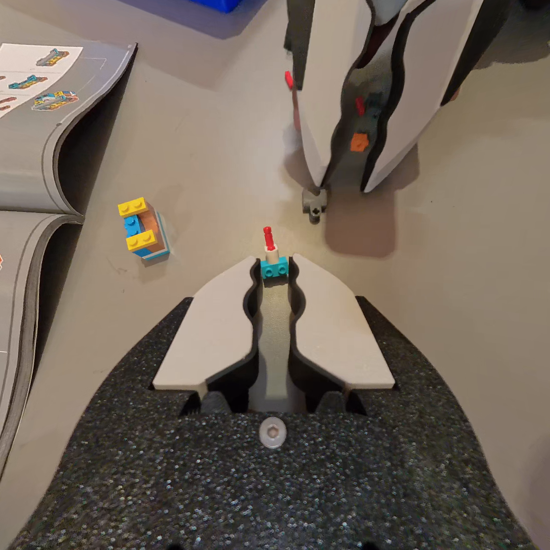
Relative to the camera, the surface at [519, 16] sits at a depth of 21 cm.
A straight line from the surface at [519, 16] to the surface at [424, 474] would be 37 cm long.
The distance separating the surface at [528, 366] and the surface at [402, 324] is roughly 7 cm.
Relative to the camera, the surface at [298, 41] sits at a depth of 11 cm.
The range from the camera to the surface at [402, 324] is 14 cm.
